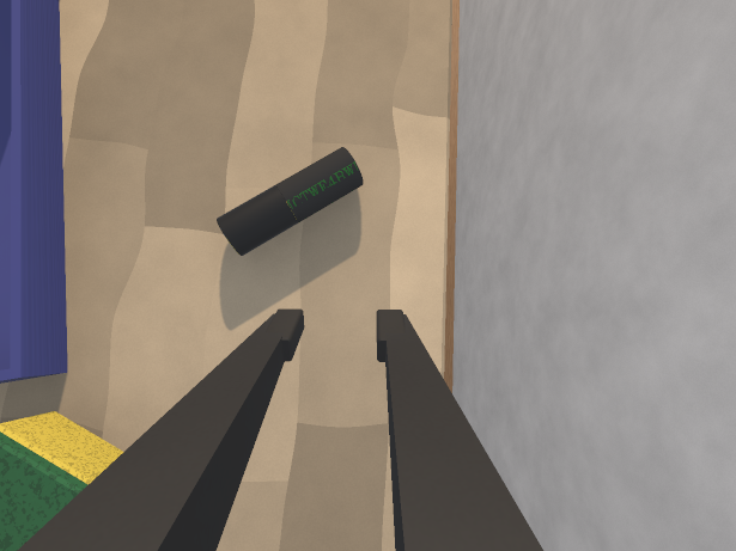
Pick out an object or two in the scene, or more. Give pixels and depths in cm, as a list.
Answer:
- sponge [35,476]: 13.0 cm
- battery [290,201]: 16.8 cm

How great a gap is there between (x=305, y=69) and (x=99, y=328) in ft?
0.563

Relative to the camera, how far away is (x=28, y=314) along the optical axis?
155 millimetres

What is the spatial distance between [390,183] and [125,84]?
15.5cm

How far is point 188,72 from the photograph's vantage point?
7.93 inches

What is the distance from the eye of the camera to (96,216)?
185mm

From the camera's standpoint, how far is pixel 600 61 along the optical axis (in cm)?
34.5

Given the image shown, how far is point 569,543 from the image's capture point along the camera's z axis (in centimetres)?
34.3

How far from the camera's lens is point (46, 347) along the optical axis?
0.530 ft

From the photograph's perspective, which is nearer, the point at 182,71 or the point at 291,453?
the point at 291,453

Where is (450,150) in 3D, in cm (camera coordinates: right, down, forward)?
(20.0, -30.4, 88.2)

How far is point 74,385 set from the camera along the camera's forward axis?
170 mm

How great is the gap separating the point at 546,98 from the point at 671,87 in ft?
0.670

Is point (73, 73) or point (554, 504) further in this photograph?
point (554, 504)

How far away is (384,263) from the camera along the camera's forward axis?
0.608ft

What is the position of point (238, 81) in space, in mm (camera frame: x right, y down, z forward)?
(-71, -107, 201)

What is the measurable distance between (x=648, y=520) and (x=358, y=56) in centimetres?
36.2
